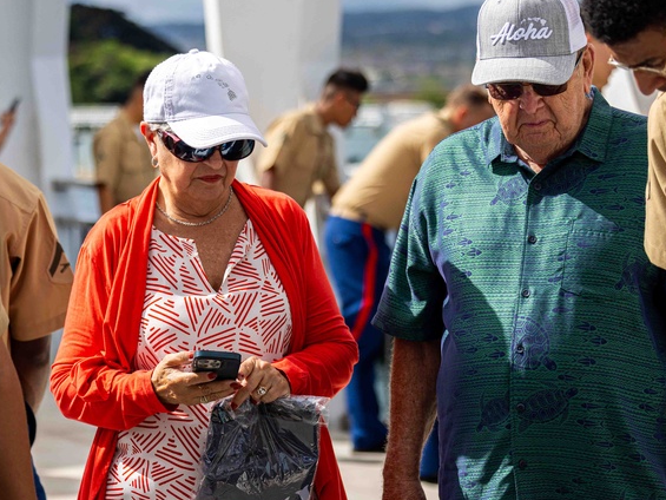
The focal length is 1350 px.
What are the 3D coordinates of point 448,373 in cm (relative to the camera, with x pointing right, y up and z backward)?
(25, -27, -293)

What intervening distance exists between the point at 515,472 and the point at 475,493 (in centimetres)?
11

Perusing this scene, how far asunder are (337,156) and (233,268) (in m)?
5.48

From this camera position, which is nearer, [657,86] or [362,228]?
[657,86]

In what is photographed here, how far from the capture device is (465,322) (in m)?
2.89

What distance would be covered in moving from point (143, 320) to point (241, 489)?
0.43 metres

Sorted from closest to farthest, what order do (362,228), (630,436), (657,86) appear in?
(657,86)
(630,436)
(362,228)

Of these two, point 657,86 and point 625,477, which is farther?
point 625,477

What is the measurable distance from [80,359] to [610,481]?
117 centimetres

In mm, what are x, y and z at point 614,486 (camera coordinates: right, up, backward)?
(580, -487, -2751)

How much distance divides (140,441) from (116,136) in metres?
6.45

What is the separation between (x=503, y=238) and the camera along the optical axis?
2870 mm

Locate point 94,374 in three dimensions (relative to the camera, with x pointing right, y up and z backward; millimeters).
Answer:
(-517, -270, -2932)

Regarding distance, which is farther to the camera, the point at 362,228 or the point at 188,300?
the point at 362,228

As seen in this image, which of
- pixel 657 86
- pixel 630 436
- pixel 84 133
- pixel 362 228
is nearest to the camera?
pixel 657 86

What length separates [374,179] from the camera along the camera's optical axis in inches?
280

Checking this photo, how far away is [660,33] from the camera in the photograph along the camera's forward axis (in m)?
2.20

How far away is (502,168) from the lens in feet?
9.64

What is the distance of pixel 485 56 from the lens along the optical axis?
2884 millimetres

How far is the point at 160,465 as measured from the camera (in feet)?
9.60

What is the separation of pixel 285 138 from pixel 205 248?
497 centimetres

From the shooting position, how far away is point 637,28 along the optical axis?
222cm

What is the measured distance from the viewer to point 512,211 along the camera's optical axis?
288 cm
